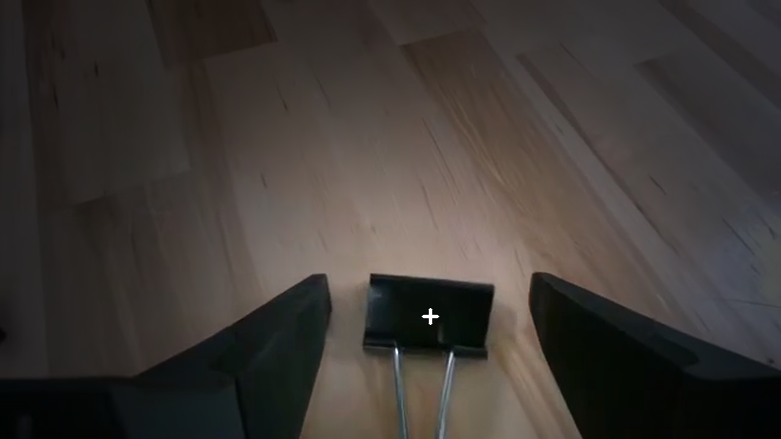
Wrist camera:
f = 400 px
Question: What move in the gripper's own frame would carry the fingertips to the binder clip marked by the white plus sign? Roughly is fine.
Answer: left: 0 cm, then down: 0 cm, then back: 1 cm

